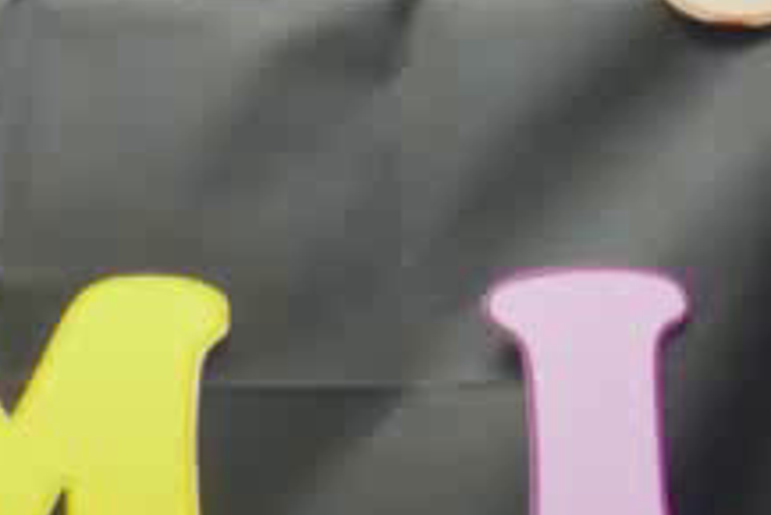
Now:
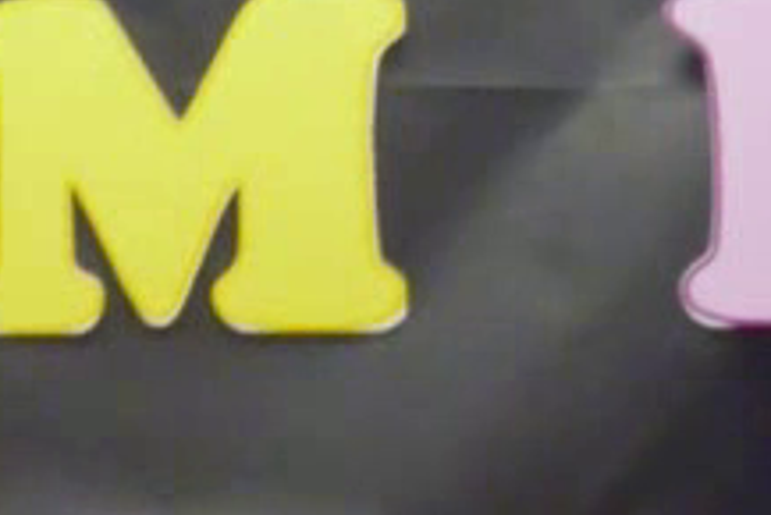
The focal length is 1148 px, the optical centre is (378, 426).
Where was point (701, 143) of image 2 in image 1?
[520, 438]
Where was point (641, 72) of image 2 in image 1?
[460, 368]
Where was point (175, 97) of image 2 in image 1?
[6, 394]
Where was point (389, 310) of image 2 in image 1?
out of view
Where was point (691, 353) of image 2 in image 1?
out of view
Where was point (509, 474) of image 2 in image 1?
out of view
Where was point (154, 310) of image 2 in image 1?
out of view
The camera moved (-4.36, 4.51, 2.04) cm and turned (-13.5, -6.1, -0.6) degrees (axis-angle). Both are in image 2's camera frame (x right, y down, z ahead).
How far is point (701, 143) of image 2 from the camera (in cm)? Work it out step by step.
Same point in image 1: (520, 438)
Lens distortion: too large to triangulate
Depth by eye ~ 80.1 cm
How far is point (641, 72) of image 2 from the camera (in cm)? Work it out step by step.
Same point in image 1: (460, 368)
Lens distortion: too large to triangulate
Depth by eye ~ 80.0 cm
